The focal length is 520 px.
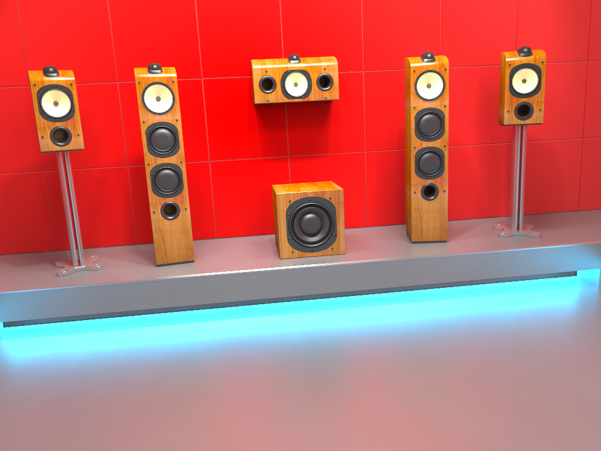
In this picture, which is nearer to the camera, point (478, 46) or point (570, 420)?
point (570, 420)

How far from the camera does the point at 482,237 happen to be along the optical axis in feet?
10.00

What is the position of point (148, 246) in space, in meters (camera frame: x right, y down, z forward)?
(-0.95, 0.13, 3.26)

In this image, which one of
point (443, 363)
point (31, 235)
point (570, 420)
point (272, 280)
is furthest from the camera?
point (31, 235)

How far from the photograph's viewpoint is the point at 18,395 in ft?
6.64

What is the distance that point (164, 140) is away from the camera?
2665mm

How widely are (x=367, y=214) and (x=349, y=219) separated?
5.0 inches

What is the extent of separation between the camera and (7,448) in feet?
5.56

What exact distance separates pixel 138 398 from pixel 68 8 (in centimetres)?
228

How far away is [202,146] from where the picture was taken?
3.24 metres

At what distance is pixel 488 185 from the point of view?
3.51m

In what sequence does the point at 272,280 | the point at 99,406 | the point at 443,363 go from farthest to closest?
the point at 272,280 → the point at 443,363 → the point at 99,406

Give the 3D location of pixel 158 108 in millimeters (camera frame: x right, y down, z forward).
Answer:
(-720, -592, 2645)

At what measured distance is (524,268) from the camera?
279 centimetres

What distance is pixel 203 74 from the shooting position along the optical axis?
3.15 meters

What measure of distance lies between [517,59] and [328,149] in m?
1.19

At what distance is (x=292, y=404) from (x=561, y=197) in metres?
2.65

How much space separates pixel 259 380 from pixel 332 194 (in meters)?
1.11

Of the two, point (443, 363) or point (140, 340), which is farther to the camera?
point (140, 340)

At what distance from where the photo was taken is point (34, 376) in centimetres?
217

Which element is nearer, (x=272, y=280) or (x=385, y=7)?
(x=272, y=280)

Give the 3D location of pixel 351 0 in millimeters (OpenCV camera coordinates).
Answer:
(312, -1368, 3164)

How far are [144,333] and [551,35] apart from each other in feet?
10.1
